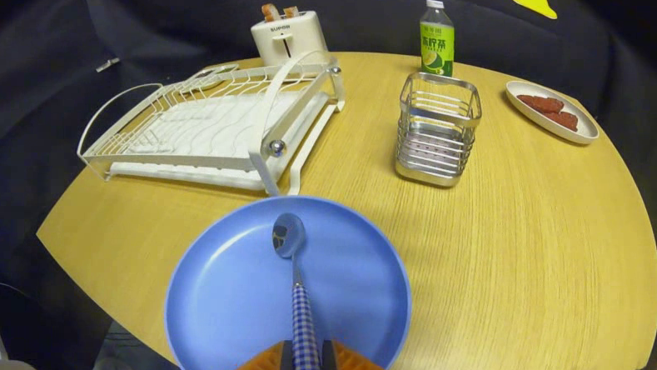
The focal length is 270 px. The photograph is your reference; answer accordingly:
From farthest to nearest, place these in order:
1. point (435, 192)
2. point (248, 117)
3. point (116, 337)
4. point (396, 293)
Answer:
1. point (116, 337)
2. point (248, 117)
3. point (435, 192)
4. point (396, 293)

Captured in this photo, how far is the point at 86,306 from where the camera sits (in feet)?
2.532

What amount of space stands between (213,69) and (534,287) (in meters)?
0.861

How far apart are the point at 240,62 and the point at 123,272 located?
72.3 cm

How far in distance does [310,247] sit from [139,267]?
0.203 m

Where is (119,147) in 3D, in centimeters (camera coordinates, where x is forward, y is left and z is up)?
(45.5, 43.5, 11.8)

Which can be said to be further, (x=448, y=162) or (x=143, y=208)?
(x=143, y=208)

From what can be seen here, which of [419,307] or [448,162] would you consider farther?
[448,162]

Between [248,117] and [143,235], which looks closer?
[143,235]

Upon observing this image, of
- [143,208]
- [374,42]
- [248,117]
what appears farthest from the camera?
[374,42]

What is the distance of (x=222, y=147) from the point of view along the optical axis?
360 mm

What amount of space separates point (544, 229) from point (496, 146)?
0.145 meters

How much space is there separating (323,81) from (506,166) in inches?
10.01

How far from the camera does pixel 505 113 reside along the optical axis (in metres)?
0.369

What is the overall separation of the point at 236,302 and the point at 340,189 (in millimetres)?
159

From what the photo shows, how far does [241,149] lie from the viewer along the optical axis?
1.136 feet

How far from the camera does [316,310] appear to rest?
179 mm

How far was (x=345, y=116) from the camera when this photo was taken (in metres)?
0.388

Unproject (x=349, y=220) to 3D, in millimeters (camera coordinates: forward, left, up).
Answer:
(212, -16, -31)

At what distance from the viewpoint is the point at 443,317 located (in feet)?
0.540

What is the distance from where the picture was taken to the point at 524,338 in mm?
135

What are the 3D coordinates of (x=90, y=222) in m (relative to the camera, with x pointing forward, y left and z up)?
(0.322, 0.393, -0.045)

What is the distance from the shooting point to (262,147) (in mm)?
212
